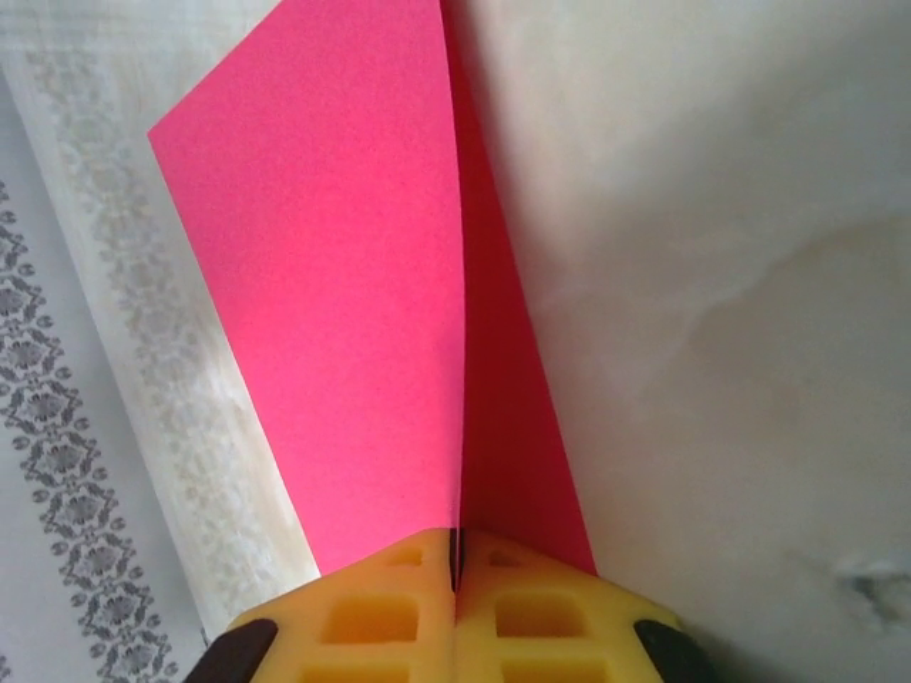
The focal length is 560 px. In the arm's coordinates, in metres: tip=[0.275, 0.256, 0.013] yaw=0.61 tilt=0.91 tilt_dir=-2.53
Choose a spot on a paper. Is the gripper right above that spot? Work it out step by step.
Paper: pixel (315, 170)
Spot straight below the gripper: (475, 549)
Gap right in the picture ≈ -0.035 m
Gap up in the picture ≈ 0.058 m
Picture right, in the arm's axes = (cos(yaw), sin(yaw)) = (cos(0.61), sin(0.61)) = (0.820, 0.573)
Picture up, in the arm's axes = (-sin(yaw), cos(yaw)) = (-0.573, 0.820)
Move = gap right × picture right + gap up × picture up = -0.035 × (0.820, 0.573) + 0.058 × (-0.573, 0.820) = (-0.062, 0.028) m
Goal = tip + move = (0.275, 0.256) + (-0.062, 0.028) = (0.213, 0.284) m
Length of the move = √((-0.062)² + 0.028²) = 0.068 m
Lined up (within 0.02 m)? 0.068 ≥ 0.02, so no
